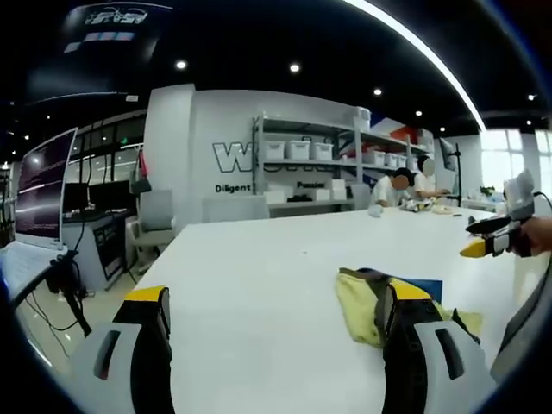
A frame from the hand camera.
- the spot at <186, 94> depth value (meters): 2.04
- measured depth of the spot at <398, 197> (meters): 1.72
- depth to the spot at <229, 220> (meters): 1.17
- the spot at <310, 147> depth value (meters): 2.45
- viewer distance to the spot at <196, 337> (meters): 0.20
